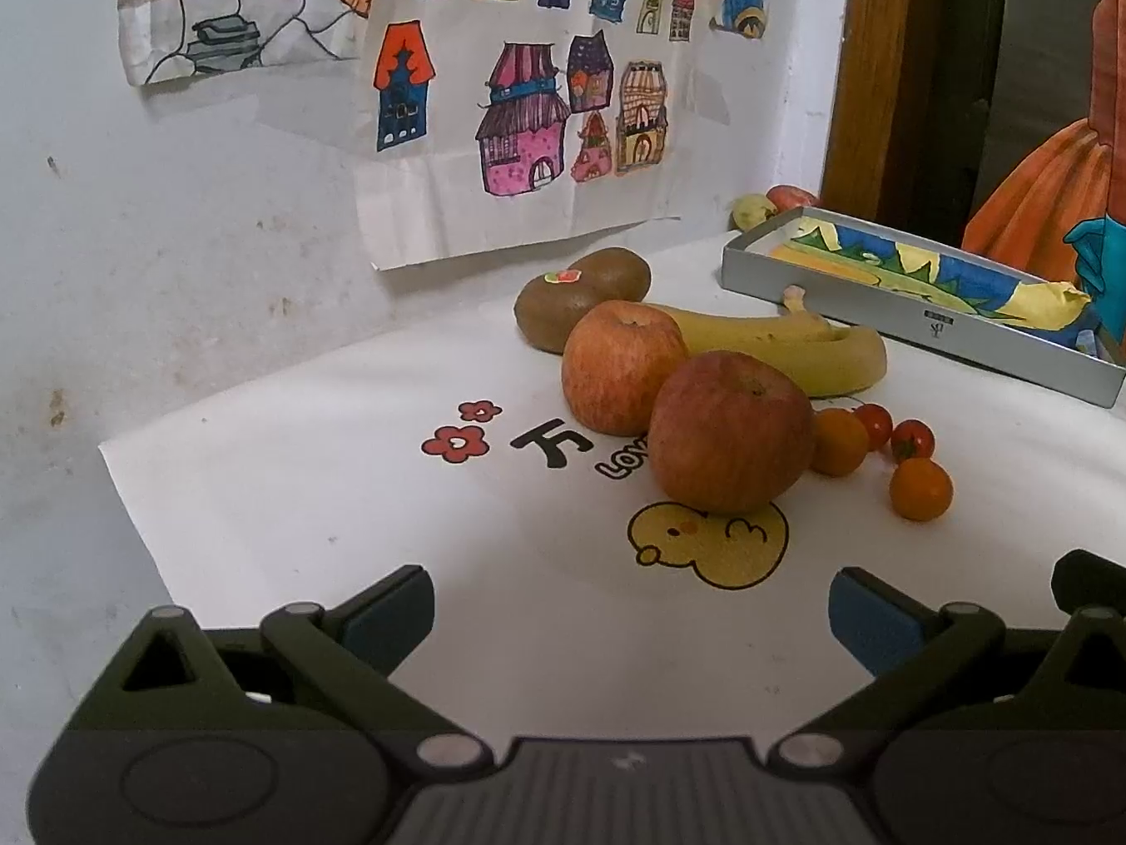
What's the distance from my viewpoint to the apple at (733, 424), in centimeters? 23.5 centimeters.
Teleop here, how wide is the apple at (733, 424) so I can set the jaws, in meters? 0.070 meters.
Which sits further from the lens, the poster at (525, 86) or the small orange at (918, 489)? The poster.
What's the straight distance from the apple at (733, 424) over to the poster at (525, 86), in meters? 0.299 meters.
